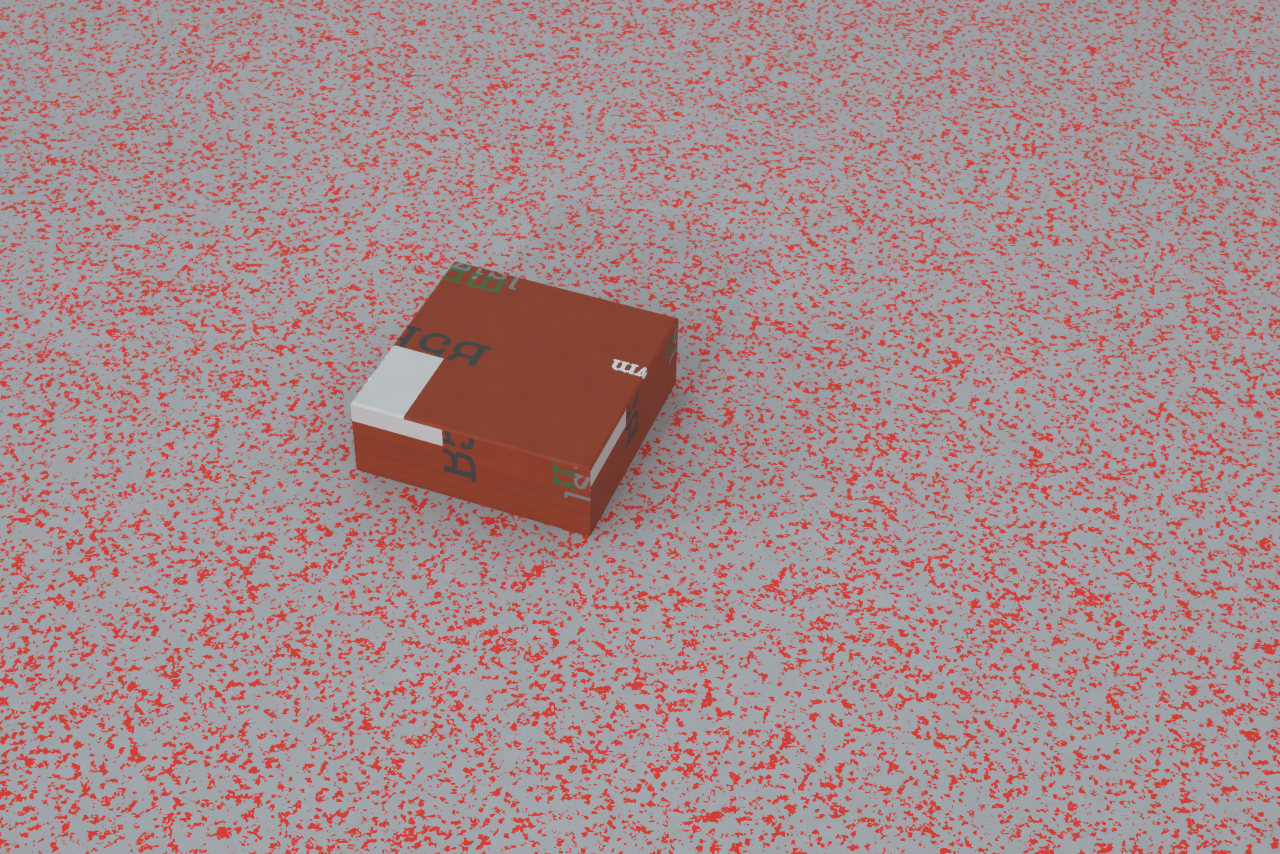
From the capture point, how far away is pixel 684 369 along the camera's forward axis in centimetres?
69.0

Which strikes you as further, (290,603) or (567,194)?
(567,194)

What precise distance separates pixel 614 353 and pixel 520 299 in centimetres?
4.0

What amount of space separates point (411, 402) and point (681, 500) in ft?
0.289

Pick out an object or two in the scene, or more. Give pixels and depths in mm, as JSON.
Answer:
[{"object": "box", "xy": [517, 397], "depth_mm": 634}]

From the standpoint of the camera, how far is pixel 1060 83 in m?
0.822

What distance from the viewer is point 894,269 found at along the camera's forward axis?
0.732 m

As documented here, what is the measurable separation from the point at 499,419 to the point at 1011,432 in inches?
6.60

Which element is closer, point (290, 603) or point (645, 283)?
point (290, 603)

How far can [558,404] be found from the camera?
0.632 meters

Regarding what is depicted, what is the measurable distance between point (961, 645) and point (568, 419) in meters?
0.134

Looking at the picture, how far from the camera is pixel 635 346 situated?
653 millimetres

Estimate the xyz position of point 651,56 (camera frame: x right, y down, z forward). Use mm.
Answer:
(5, -147, 830)

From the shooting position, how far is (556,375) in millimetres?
642

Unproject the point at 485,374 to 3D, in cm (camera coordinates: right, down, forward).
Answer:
(-4.8, -1.6, 64.1)

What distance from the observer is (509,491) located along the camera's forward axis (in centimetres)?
63.0

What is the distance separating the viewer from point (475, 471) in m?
0.630

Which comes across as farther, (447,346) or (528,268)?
(528,268)
